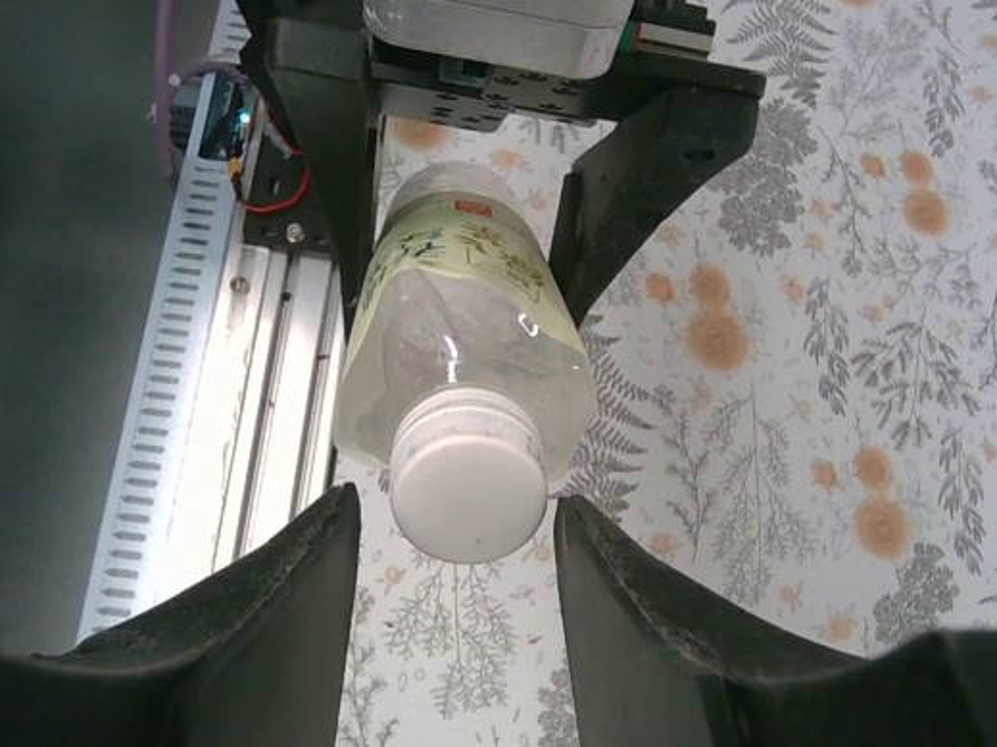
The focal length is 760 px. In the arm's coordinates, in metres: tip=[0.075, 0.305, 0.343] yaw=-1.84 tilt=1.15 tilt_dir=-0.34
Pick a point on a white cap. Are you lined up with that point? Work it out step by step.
White cap: at (467, 473)
Where the gripper would land if it went straight down: (455, 508)
Gap right in the image ≈ 0.001 m
Gap up in the image ≈ 0.004 m
Image right, in the arm's axes = (cos(yaw), sin(yaw)) = (cos(-1.84), sin(-1.84)) = (-0.266, -0.964)
Image up, in the arm's axes = (-sin(yaw), cos(yaw)) = (0.964, -0.266)
Move = gap right × image right + gap up × image up = 0.001 × (-0.266, -0.964) + 0.004 × (0.964, -0.266) = (0.004, -0.002) m
Target = tip + move = (0.075, 0.305) + (0.004, -0.002) = (0.079, 0.303) m
Distance to move = √(0.004² + (-0.002)²) = 0.004 m
Lined up (within 0.02 m)? 0.004 < 0.02, so yes
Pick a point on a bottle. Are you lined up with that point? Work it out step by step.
Bottle: at (433, 304)
Where the gripper would land if it went straight down: (455, 508)
Gap right in the image ≈ -0.005 m
Gap up in the image ≈ 0.046 m
Image right, in the arm's axes = (cos(yaw), sin(yaw)) = (cos(-1.84), sin(-1.84)) = (-0.266, -0.964)
Image up, in the arm's axes = (-sin(yaw), cos(yaw)) = (0.964, -0.266)
Move = gap right × image right + gap up × image up = -0.005 × (-0.266, -0.964) + 0.046 × (0.964, -0.266) = (0.046, -0.007) m
Target = tip + move = (0.075, 0.305) + (0.046, -0.007) = (0.121, 0.298) m
Distance to move = √(0.046² + (-0.007)²) = 0.047 m
Lined up (within 0.02 m)? 0.047 ≥ 0.02, so no
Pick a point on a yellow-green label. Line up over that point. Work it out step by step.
Yellow-green label: at (446, 233)
Where the gripper would land if it went straight down: (455, 508)
Gap right in the image ≈ 0.002 m
Gap up in the image ≈ 0.079 m
Image right, in the arm's axes = (cos(yaw), sin(yaw)) = (cos(-1.84), sin(-1.84)) = (-0.266, -0.964)
Image up, in the arm's axes = (-sin(yaw), cos(yaw)) = (0.964, -0.266)
Move = gap right × image right + gap up × image up = 0.002 × (-0.266, -0.964) + 0.079 × (0.964, -0.266) = (0.076, -0.023) m
Target = tip + move = (0.075, 0.305) + (0.076, -0.023) = (0.151, 0.282) m
Distance to move = √(0.076² + (-0.023)²) = 0.079 m
Lined up before the move (within 0.02 m)? 0.079 ≥ 0.02, so no
